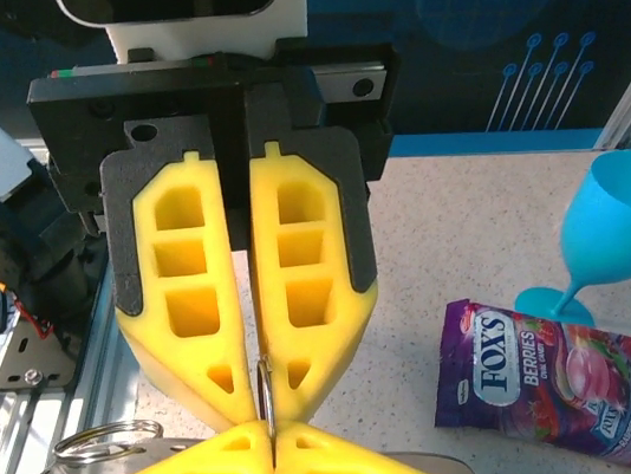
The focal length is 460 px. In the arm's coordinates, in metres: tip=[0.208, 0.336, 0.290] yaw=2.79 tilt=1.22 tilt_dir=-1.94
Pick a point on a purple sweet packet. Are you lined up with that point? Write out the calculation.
Purple sweet packet: at (522, 376)
Where the gripper would land, going straight down: below the image
Offset right in the image ≈ 0.214 m
Offset up in the image ≈ 0.160 m
Image right, in the arm's axes = (cos(yaw), sin(yaw)) = (cos(2.79), sin(2.79)) = (-0.939, 0.344)
Image up, in the arm's axes = (-sin(yaw), cos(yaw)) = (-0.344, -0.939)
Move = offset right · image right + offset up · image up = 0.214 · (-0.939, 0.344) + 0.160 · (-0.344, -0.939) = (-0.256, -0.077) m
New position = tip + move = (0.208, 0.336) + (-0.256, -0.077) = (-0.048, 0.259) m
Distance to move = √((-0.256)² + (-0.077)²) = 0.267 m
Lined up (within 0.02 m)? 0.267 ≥ 0.02, so no
